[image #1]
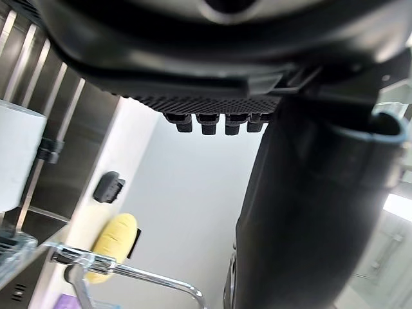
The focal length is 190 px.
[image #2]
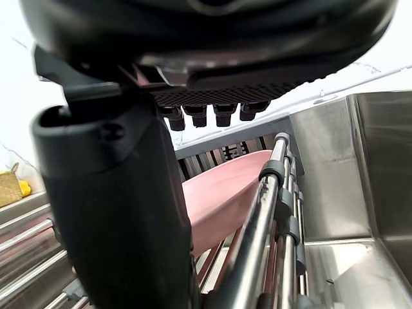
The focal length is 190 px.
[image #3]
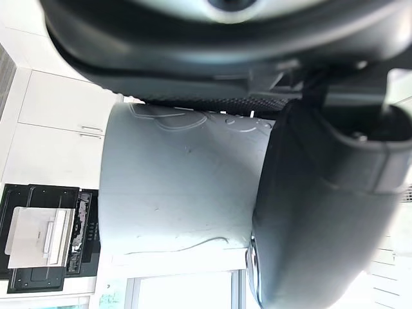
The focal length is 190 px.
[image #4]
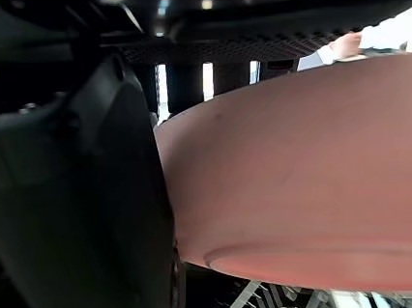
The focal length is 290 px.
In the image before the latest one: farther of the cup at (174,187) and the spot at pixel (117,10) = the cup at (174,187)
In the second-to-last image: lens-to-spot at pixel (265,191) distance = 2.5 in
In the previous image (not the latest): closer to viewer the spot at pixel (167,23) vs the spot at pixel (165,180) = the spot at pixel (167,23)
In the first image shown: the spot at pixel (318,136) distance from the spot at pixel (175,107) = 2.3 in
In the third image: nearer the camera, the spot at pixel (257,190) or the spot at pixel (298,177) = the spot at pixel (298,177)
